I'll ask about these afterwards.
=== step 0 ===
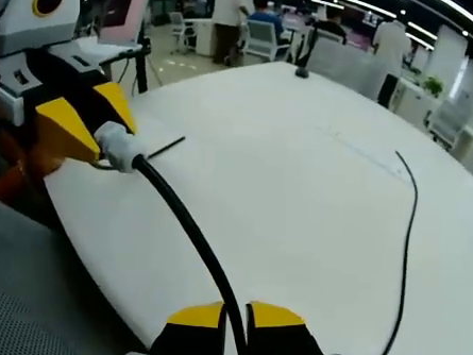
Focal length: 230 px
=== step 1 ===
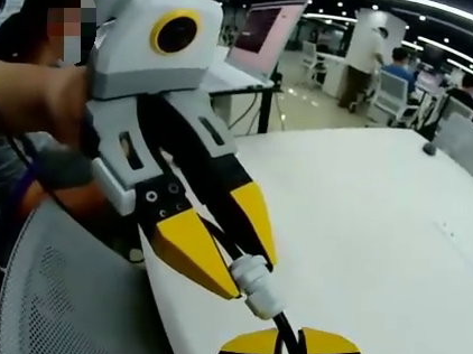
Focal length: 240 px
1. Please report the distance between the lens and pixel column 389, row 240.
approx. 35.8 cm
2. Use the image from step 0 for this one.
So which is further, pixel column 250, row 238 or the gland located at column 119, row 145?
pixel column 250, row 238
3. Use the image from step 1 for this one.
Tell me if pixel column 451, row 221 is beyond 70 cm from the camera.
no
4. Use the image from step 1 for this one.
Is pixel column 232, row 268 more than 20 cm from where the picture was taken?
no
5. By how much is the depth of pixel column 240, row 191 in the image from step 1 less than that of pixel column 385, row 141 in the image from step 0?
45.6 cm
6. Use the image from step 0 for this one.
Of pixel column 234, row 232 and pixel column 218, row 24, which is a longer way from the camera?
pixel column 218, row 24
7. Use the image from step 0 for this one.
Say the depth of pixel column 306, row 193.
approx. 36.7 cm
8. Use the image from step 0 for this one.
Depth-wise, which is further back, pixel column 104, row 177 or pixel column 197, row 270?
pixel column 104, row 177
